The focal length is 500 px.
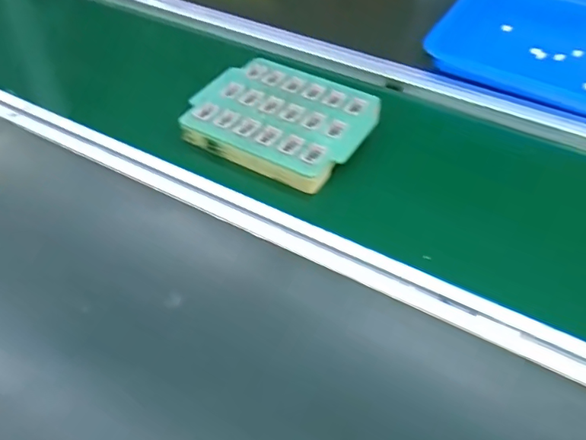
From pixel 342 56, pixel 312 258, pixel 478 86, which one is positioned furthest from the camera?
pixel 342 56

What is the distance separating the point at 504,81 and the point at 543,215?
23.5 centimetres

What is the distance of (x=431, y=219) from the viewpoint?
0.633 metres

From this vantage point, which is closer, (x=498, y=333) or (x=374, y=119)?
(x=498, y=333)

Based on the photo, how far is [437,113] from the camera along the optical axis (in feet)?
2.084

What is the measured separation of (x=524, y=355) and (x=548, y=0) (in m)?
0.693

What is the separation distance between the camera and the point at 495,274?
614 mm

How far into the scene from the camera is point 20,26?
138.0 centimetres

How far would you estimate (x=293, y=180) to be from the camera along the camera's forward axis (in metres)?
0.570

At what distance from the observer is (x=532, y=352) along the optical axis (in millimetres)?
441

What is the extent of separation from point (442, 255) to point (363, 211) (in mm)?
115

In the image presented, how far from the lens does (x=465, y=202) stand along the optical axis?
2.043ft

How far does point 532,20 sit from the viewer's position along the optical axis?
82.8cm

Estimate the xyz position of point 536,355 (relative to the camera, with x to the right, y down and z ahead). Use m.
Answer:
(0.215, 0.120, 0.439)

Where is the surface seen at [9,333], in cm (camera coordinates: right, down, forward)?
(-26.3, 10.5, 46.1)

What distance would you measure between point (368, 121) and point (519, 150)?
0.186 m

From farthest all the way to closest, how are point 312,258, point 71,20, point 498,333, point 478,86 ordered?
point 71,20 > point 478,86 > point 312,258 > point 498,333

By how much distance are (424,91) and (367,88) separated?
97 millimetres

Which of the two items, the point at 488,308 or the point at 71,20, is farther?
the point at 71,20

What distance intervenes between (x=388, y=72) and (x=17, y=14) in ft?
3.662

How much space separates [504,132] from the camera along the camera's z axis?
61.3 cm

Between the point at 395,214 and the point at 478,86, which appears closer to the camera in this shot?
the point at 395,214

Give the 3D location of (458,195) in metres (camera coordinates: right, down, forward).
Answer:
(0.207, -0.031, 0.623)
